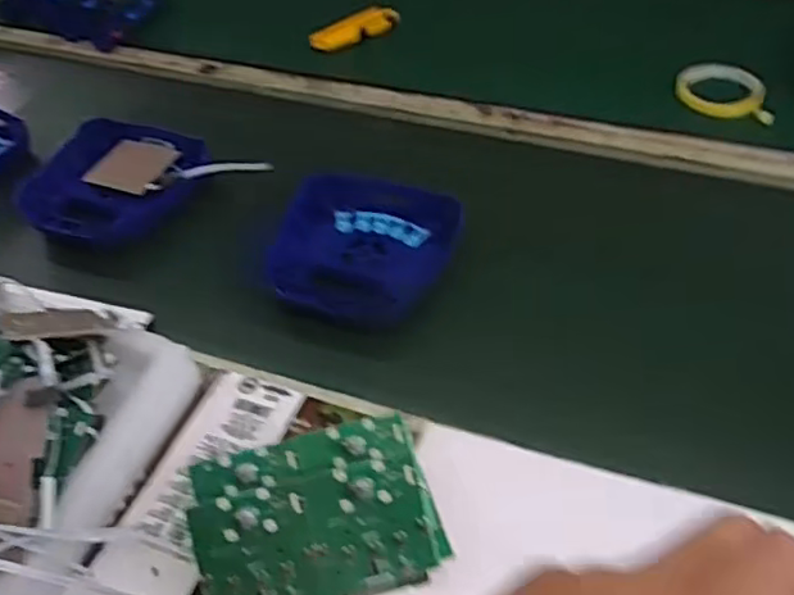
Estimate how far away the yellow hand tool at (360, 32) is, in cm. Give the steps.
Edges: (310, 47), (397, 12)
Actual size parallel to the image plane: about 12.2 cm
Size in the image = sqrt((397 - 310)^2 + (47 - 12)^2) = 94 px
Focal length: about 760 px
Distance = focal length * actual size / size in the image = 760 * 12.2 / 94 = 98.6 cm
